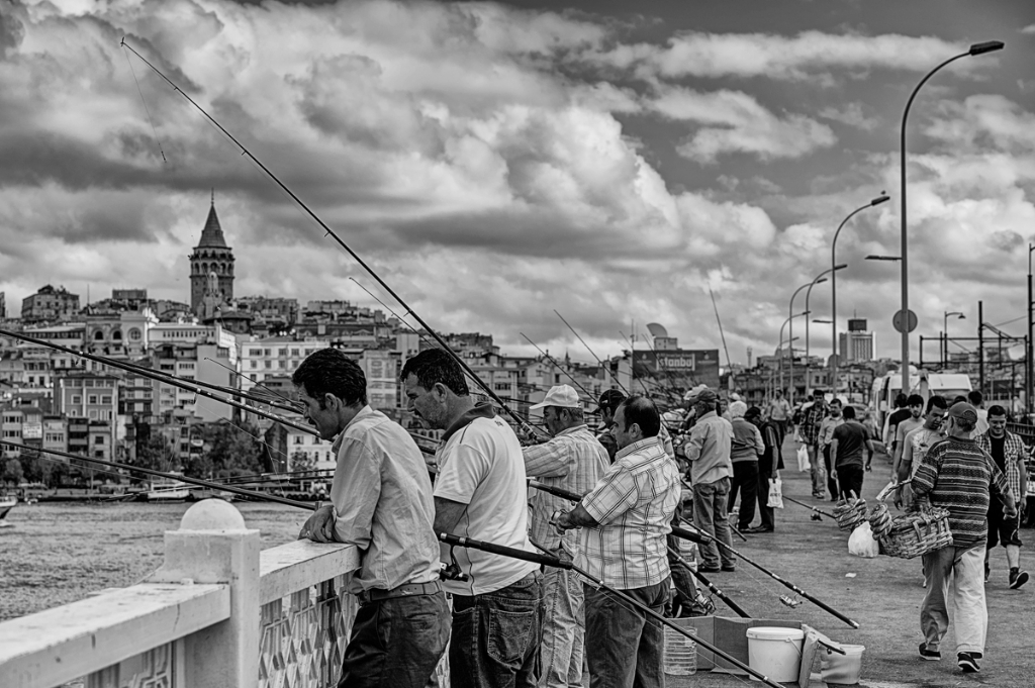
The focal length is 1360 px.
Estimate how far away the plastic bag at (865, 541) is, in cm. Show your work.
Edges: (866, 521), (866, 557)
True size ≈ 23.8 cm
Size in pixels = 557 - 521 = 36 px
Distance = focal length * true size / size in pixels = 1360 * 23.8 / 36 = 899.1 cm
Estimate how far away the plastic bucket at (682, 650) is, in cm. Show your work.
Edges: (680, 626), (680, 675)
True size ≈ 29.5 cm
Size in pixels = 675 - 626 = 49 px
Distance = focal length * true size / size in pixels = 1360 * 29.5 / 49 = 818.8 cm
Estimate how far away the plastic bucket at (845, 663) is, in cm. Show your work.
Edges: (820, 663), (861, 663)
True size ≈ 23.8 cm
Size in pixels = 861 - 820 = 41 px
Distance = focal length * true size / size in pixels = 1360 * 23.8 / 41 = 789.5 cm
